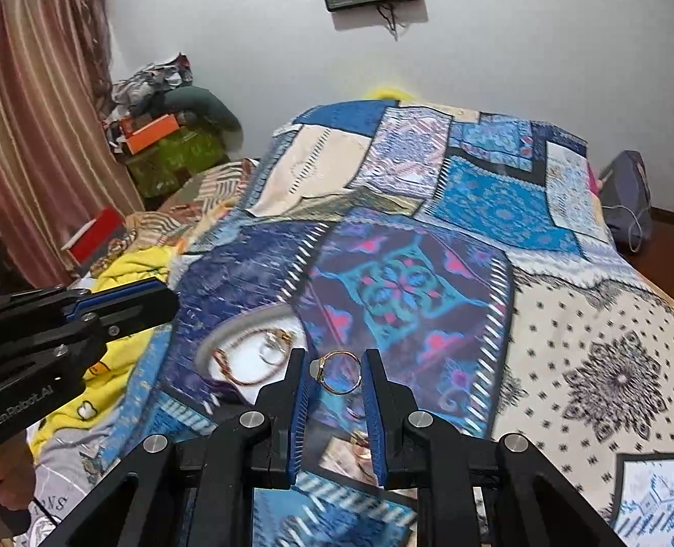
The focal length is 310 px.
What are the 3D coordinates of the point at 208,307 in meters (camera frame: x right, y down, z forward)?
(-0.142, 0.037, 0.329)

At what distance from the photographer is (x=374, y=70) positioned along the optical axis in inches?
48.05

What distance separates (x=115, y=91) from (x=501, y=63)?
200.5 cm

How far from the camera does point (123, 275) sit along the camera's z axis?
518 millimetres

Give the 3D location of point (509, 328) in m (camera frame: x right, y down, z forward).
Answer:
(0.149, 0.046, 0.240)

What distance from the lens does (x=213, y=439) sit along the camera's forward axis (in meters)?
0.066

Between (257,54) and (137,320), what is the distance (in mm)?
1681

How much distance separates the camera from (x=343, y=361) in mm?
261

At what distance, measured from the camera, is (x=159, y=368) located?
0.304m

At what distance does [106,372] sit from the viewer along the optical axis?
0.416 metres

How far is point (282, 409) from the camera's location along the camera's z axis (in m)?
0.082

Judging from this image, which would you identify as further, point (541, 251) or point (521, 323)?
point (541, 251)

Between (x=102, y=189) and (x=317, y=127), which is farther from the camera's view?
(x=102, y=189)

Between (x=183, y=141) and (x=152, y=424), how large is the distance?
1.614 m

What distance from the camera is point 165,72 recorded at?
126.4 centimetres

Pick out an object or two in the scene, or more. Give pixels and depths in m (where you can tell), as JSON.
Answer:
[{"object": "patchwork bedspread", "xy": [441, 261], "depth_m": 0.304}, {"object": "brown beaded bracelet", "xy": [248, 378]}, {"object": "pale stone", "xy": [314, 368]}, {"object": "plate", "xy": [217, 340], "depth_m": 0.253}]

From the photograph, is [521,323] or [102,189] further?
[102,189]

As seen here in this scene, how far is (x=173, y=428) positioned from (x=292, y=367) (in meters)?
0.198
